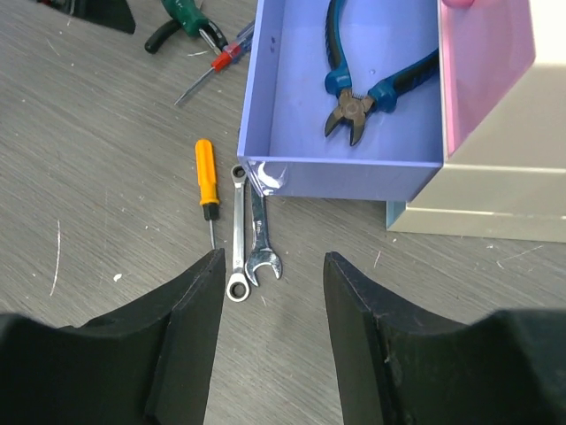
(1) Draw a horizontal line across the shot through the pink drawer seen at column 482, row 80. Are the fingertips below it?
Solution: Yes.
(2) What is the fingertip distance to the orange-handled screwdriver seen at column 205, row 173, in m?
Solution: 0.22 m.
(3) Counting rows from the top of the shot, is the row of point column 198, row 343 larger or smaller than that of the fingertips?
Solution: Larger.
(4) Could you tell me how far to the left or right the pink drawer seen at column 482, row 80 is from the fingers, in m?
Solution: 0.09 m right.
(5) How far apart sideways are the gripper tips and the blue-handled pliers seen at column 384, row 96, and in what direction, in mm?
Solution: 80 mm right.
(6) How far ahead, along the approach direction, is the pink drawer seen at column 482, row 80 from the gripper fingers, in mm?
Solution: 51 mm.
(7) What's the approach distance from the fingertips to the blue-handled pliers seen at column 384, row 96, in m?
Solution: 0.15 m.
